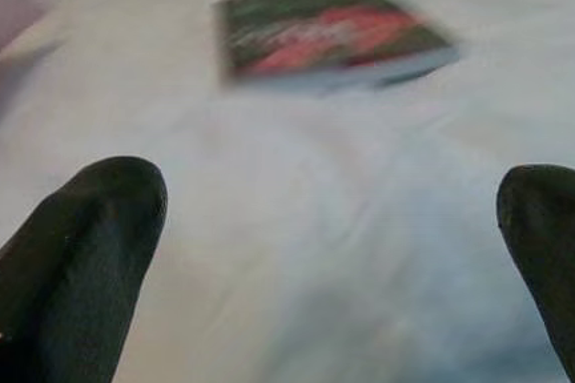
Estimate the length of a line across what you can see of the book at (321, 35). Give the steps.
Actual size ≈ 14.9 cm
Edges: (223, 44), (431, 27)
Size in the image = √((431 − 223)² + (44 − 27)²) = 209 px
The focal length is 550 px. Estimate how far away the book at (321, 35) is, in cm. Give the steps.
Depth = focal length × actual size / size in the image = 550 × 14.9 / 209 = 39.2 cm
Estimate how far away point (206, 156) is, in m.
0.275
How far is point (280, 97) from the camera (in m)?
0.318
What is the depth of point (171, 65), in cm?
39.7
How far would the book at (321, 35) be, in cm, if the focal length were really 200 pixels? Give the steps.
Depth = focal length × actual size / size in the image = 200 × 14.9 / 209 = 14.3 cm
